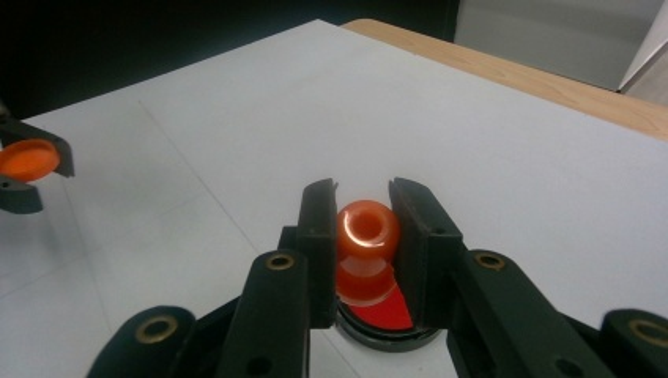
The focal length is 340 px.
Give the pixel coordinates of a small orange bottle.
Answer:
[366, 244]

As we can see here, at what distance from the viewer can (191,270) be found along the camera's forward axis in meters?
0.219

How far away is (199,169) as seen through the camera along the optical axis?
29.1 centimetres

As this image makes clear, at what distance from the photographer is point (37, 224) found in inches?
10.19

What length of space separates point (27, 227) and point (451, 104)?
1.221 ft

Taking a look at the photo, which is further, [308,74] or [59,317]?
[308,74]

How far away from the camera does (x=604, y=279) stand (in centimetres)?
19.2

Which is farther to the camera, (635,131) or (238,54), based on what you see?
(238,54)

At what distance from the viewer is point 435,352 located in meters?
0.172

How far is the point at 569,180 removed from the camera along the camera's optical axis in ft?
0.816

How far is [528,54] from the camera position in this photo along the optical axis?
1.429 meters

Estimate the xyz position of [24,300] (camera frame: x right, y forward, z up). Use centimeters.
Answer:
(-19.3, 21.3, -7.0)

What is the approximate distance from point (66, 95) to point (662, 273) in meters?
0.618

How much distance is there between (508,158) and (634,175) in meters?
0.085

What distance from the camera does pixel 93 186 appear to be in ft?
0.938

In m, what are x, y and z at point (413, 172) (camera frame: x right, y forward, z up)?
(0.063, 0.269, 0.013)

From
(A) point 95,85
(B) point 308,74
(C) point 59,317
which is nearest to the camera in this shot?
(C) point 59,317

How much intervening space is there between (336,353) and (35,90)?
0.493m
